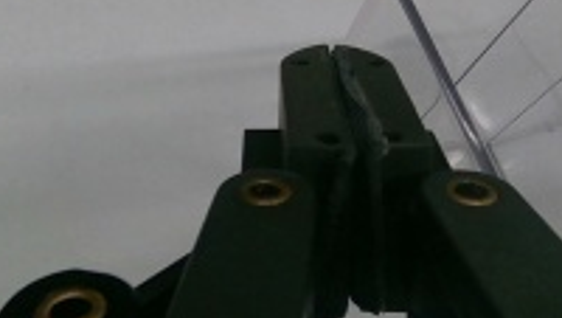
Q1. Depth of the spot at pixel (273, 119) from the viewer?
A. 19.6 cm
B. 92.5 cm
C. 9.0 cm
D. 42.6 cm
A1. A

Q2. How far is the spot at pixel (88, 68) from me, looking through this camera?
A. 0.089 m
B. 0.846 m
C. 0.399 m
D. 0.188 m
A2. D

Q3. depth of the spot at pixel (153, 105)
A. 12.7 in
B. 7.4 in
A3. B

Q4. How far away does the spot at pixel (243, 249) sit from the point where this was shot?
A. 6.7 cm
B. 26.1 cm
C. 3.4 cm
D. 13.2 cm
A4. A

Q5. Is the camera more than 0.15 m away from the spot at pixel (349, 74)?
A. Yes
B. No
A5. B

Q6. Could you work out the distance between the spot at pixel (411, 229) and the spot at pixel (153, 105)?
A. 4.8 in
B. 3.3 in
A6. A

